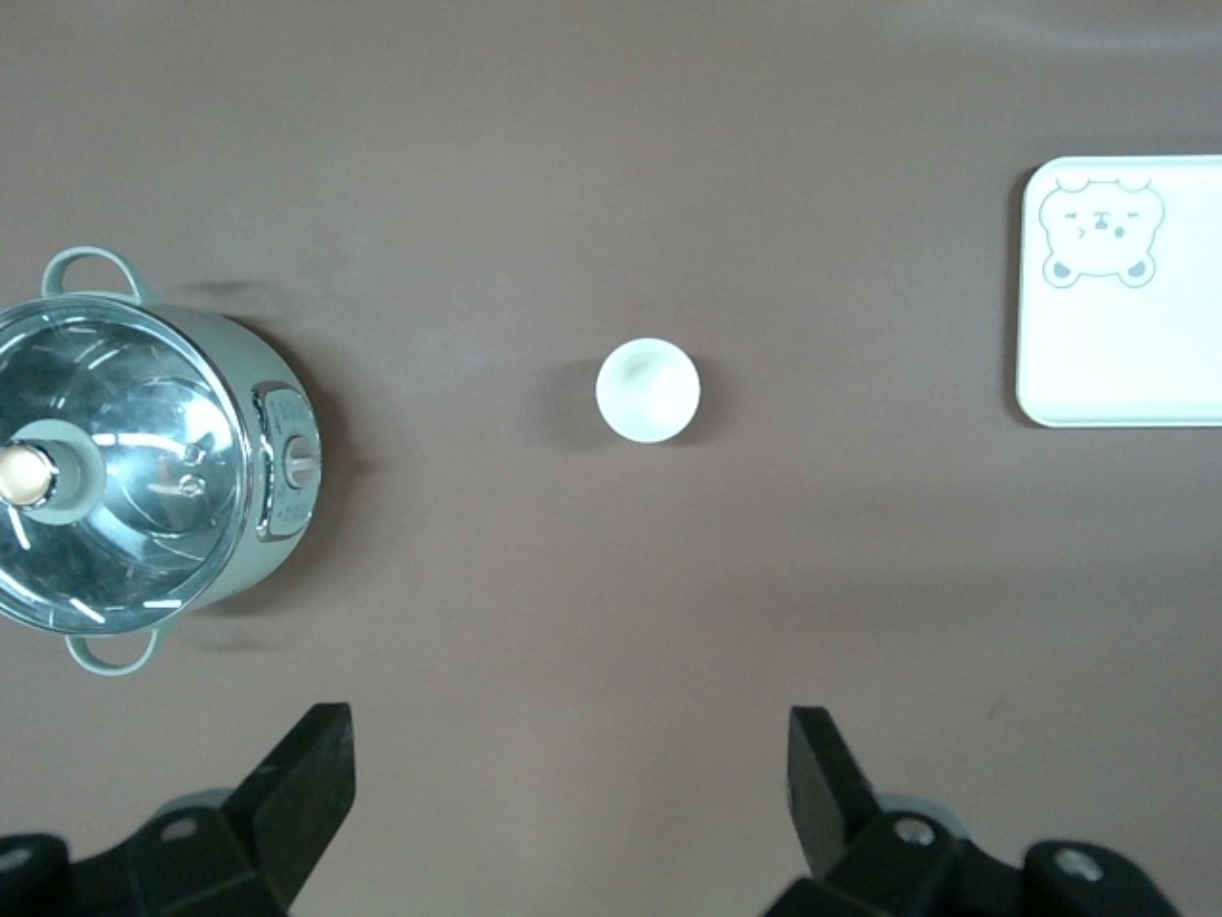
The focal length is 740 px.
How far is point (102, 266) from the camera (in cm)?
63.7
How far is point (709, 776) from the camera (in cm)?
66.3
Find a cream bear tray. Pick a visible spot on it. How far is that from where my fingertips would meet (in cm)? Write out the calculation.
Where the fingertips would meet: pixel (570, 746), depth ~ 16.4 cm
Cream bear tray: pixel (1127, 363), depth ~ 61.8 cm
Forward = object depth - fingertip depth = 61.8 - 16.4 = 45.4 cm
Right of the fingertips ~ 44.1 cm
Down from the fingertips ~ -14.9 cm
Straight-line distance = sqrt(forward**2 + right**2 + down**2) = sqrt(45.4**2 + 44.1**2 + (-14.9)**2) = 65.0 cm
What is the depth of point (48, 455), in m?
0.47
